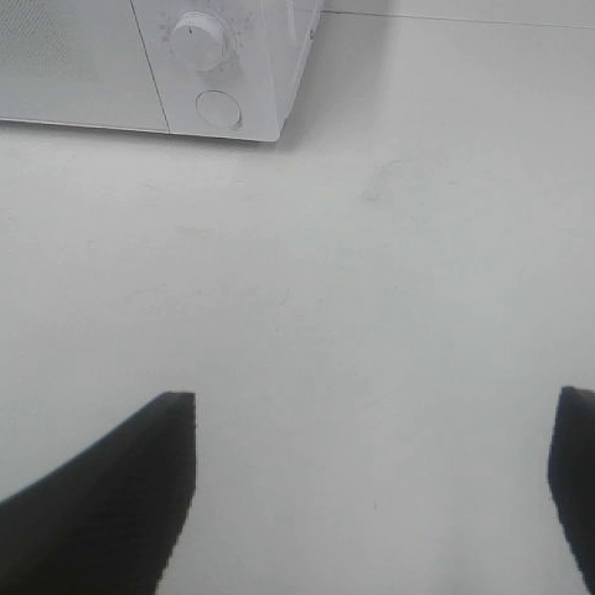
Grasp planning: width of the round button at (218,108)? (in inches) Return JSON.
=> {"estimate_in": 1.4}
